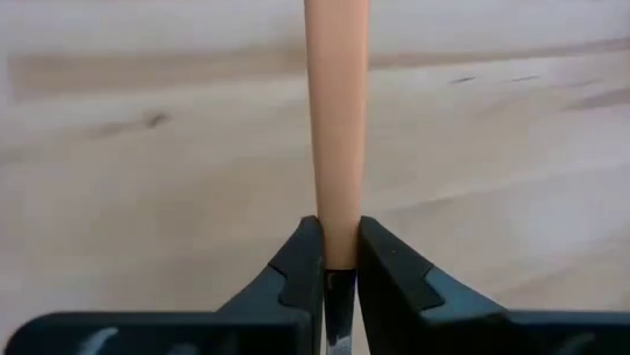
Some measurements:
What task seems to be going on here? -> picking up or holding a utensil
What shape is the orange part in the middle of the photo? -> long, narrow and slightly tapered
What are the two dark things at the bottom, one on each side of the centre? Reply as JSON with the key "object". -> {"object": "gripper fingers"}
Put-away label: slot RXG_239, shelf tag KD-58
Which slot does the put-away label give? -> The label gives slot RXG_239.
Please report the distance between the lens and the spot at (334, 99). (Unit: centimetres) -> 9.3 centimeters.
